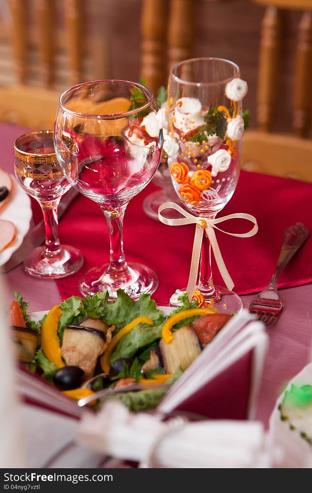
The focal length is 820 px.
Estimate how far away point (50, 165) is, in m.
0.758
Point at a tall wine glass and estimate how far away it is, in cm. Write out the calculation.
Location: (205, 149)
Edge pixels: (203, 58), (221, 310)
Span in pixels = sqrt((221 - 203)^2 + (310 - 58)^2) = 253 px
Actual span: about 21.3 cm
Distance = focal length * actual span / span in pixels = 820 * 21.3 / 253 = 69.0 cm
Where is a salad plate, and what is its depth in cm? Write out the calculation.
Location: (137, 355)
Edge pixels: (16, 347), (261, 363)
Span in pixels = sqrt((261 - 16)^2 + (363 - 347)^2) = 246 px
Actual span: about 17.9 cm
Distance = focal length * actual span / span in pixels = 820 * 17.9 / 246 = 59.7 cm
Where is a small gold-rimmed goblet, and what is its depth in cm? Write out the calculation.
Location: (48, 197)
Edge pixels: (33, 131), (57, 278)
Span in pixels = sqrt((57 - 33)^2 + (278 - 131)^2) = 149 px
Actual span: about 14.2 cm
Distance = focal length * actual span / span in pixels = 820 * 14.2 / 149 = 78.1 cm
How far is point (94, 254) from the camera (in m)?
0.830
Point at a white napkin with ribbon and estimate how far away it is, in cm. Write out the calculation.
Location: (174, 442)
Edge pixels: (78, 428), (273, 450)
Span in pixels = sqrt((273 - 78)^2 + (450 - 428)^2) = 196 px
Actual span: about 11.7 cm
Distance = focal length * actual span / span in pixels = 820 * 11.7 / 196 = 48.9 cm
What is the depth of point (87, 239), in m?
0.856
